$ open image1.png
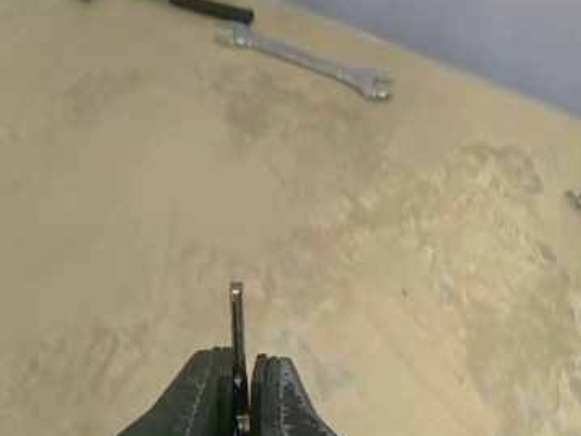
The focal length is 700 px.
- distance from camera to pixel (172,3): 0.674 meters.
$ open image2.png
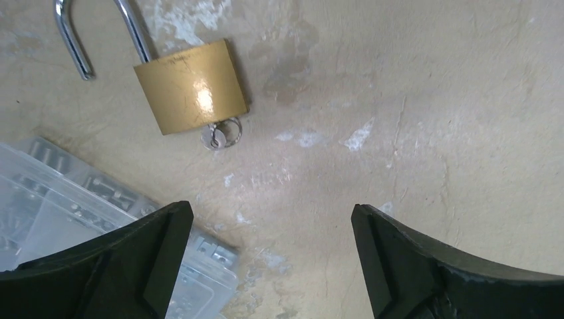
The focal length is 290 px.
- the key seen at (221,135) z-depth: 0.212 meters.
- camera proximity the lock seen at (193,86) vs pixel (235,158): The lock seen at (193,86).
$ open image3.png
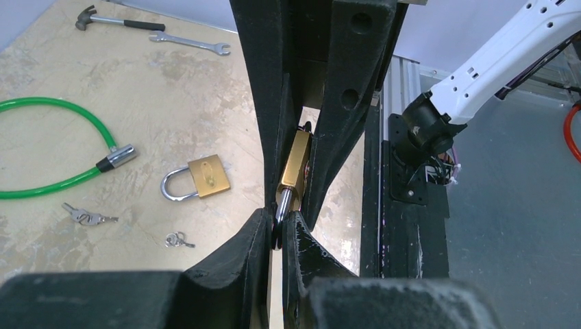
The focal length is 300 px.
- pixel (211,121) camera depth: 0.548 meters.
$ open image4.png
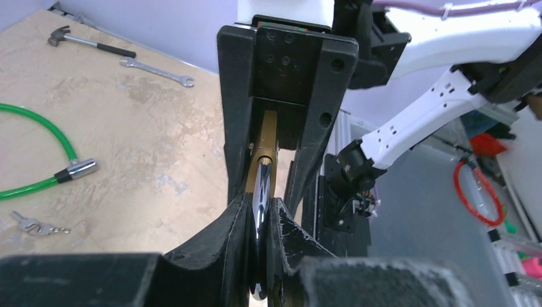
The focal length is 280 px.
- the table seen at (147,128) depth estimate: 0.560 meters.
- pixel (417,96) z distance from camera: 0.754 meters.
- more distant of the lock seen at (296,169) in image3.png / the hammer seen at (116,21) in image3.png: The hammer.
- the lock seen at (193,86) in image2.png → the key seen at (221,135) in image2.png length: 0.040 meters.
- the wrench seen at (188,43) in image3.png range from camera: 0.634 meters.
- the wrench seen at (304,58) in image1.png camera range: 0.642 meters.
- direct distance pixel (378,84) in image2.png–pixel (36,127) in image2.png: 0.267 meters.
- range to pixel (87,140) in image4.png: 0.500 meters.
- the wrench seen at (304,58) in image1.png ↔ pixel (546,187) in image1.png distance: 0.239 meters.
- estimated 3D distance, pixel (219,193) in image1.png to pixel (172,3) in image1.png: 0.242 meters.
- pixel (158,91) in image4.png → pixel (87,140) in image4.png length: 0.191 meters.
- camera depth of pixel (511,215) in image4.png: 2.260 meters.
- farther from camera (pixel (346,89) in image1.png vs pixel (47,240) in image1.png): Pixel (346,89) in image1.png.
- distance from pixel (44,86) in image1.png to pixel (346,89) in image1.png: 0.258 meters.
